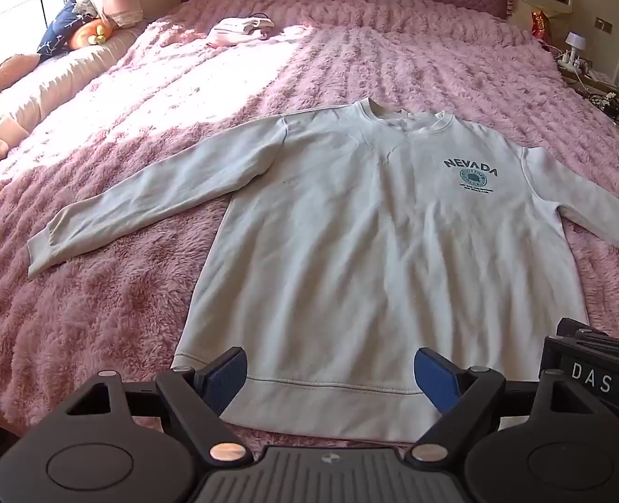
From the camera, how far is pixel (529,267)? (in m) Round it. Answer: 0.38
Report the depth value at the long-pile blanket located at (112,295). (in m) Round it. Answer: 0.38
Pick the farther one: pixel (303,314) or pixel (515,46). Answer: pixel (515,46)
